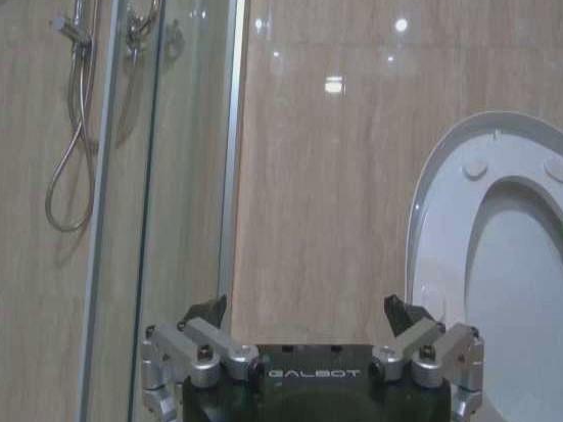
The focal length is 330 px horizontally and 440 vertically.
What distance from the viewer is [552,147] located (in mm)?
550

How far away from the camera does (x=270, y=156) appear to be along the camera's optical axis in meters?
0.92

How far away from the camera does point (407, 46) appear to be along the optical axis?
2.832ft

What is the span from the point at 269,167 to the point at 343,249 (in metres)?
0.27

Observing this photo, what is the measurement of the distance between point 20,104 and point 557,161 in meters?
1.42

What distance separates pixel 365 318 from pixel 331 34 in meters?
0.58

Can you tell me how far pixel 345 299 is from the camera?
2.824 feet

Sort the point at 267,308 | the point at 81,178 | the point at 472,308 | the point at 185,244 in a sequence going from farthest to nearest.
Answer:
the point at 81,178, the point at 267,308, the point at 185,244, the point at 472,308

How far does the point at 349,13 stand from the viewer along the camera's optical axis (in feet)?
2.94

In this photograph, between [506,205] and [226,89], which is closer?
[506,205]

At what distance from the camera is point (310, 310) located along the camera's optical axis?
0.87 m

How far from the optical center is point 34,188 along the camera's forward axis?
3.406 ft

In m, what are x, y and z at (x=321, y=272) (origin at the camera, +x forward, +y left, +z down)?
(0.877, -0.105, 0.121)

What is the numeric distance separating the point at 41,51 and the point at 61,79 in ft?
0.37

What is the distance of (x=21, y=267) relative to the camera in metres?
1.02

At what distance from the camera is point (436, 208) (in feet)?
1.79

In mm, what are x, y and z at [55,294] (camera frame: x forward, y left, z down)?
(999, 667, 185)

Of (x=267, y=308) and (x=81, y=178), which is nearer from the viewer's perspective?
(x=267, y=308)

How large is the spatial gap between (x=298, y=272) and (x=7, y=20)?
1.14 m

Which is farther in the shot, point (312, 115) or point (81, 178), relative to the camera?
point (81, 178)

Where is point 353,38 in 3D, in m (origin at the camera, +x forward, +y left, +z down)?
(0.891, -0.195, -0.355)

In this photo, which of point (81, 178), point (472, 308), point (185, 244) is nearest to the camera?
point (472, 308)

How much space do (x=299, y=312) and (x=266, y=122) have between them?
402 millimetres
